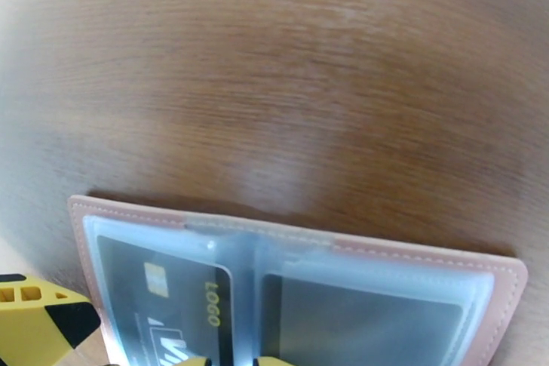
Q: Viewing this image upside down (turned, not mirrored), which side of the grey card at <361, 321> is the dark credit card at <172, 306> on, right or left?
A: right
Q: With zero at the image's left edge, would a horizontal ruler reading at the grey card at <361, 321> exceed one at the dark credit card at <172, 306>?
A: yes
